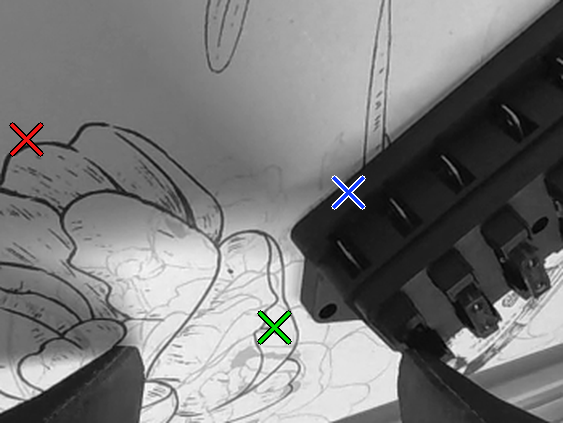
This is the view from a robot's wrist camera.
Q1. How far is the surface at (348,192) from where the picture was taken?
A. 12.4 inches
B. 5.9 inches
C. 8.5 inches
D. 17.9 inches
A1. B

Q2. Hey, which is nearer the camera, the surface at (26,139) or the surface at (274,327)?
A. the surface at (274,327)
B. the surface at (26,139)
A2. B

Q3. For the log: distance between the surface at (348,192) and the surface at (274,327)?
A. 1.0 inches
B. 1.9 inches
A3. B

